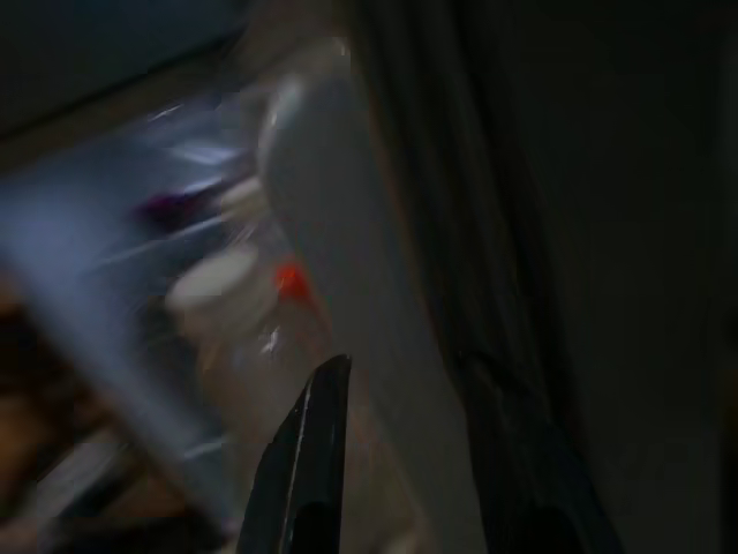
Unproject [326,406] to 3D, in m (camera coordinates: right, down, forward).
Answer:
(-0.008, 0.025, 0.086)

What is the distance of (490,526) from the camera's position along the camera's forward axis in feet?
0.249

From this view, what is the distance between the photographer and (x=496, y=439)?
8.1 centimetres

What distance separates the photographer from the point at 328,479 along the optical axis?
0.072m

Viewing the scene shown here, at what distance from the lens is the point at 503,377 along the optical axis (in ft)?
0.308

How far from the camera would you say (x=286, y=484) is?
72mm

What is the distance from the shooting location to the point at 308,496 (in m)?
0.069

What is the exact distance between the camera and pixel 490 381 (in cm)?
9.1

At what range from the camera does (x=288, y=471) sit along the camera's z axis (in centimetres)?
7.4

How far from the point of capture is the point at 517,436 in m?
0.078
